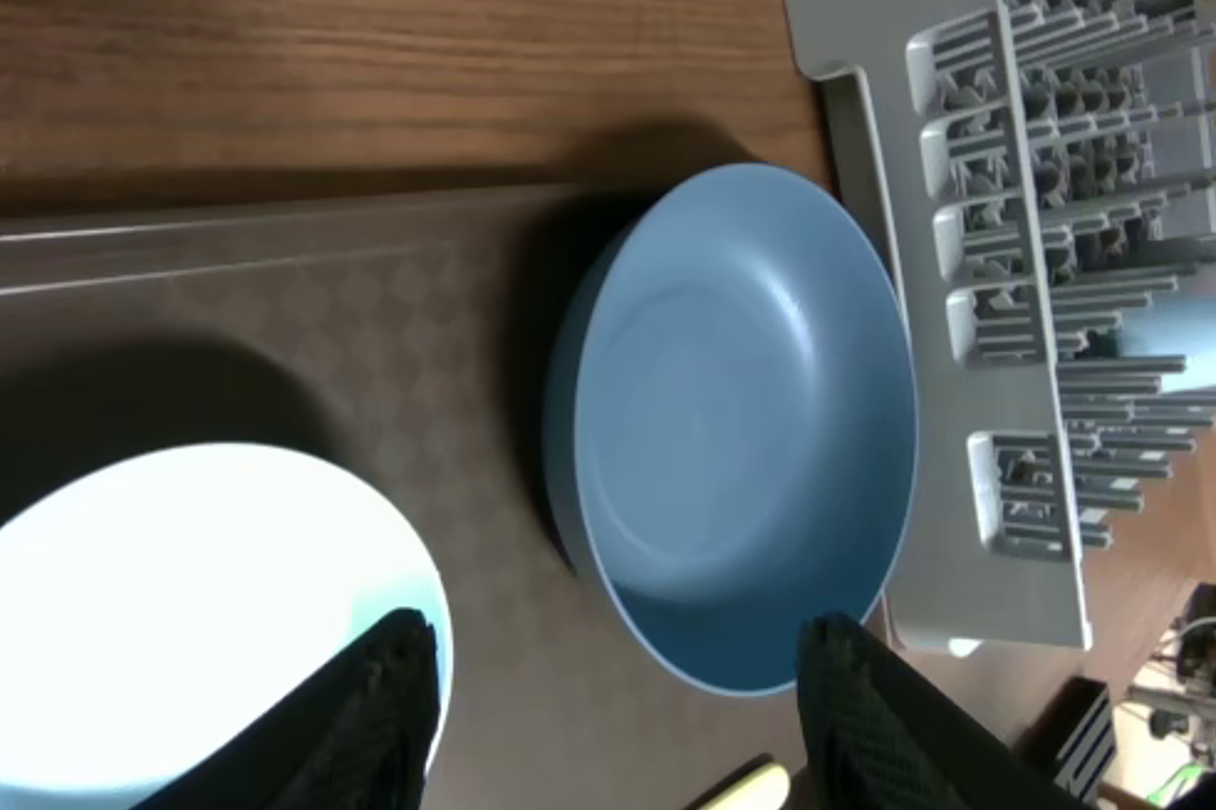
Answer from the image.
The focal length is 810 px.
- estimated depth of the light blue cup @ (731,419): 0.37 m
